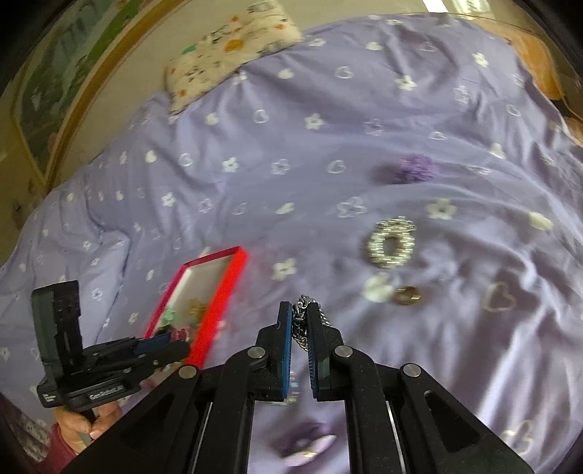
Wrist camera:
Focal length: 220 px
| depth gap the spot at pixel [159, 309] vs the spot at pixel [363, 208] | 8.8 centimeters. |
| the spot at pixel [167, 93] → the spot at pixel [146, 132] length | 17.2 centimeters. |
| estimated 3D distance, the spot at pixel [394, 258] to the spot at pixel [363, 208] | 12.2 centimeters. |
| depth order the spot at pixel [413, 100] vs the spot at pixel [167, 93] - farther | The spot at pixel [167, 93]. |
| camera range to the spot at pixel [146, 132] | 51.8 centimeters. |
